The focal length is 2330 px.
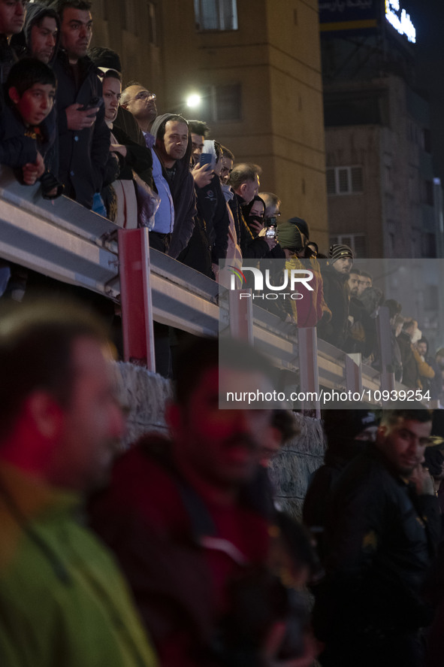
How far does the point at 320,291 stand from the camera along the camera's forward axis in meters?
20.6

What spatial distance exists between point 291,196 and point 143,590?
60762mm

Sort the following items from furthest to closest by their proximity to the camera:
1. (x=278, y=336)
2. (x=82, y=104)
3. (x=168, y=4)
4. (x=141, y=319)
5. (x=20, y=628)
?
(x=168, y=4), (x=278, y=336), (x=82, y=104), (x=141, y=319), (x=20, y=628)

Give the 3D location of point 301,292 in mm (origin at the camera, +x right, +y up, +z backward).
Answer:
(664, 344, -19389)

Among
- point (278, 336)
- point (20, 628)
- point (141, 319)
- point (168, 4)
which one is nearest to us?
point (20, 628)

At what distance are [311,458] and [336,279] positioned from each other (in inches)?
324

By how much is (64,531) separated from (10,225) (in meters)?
5.64

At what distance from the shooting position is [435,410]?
58.8 feet

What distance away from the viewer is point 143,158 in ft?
46.7

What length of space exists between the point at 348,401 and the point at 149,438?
7.98 metres

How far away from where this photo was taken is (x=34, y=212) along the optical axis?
9.95 m

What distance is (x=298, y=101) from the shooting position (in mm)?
65834

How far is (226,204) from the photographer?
18.2 meters

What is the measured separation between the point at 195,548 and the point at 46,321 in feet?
3.57

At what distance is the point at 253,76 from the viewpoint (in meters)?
64.8

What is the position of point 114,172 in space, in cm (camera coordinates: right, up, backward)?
(-62, 93, -1338)

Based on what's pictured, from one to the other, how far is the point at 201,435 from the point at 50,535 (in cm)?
137

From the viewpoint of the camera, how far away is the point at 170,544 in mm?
4783

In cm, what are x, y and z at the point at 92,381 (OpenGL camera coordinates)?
(-23, -9, -418)

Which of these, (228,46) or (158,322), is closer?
(158,322)

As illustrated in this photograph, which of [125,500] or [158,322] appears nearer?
[125,500]

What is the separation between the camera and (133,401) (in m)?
9.21

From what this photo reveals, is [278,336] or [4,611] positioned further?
[278,336]
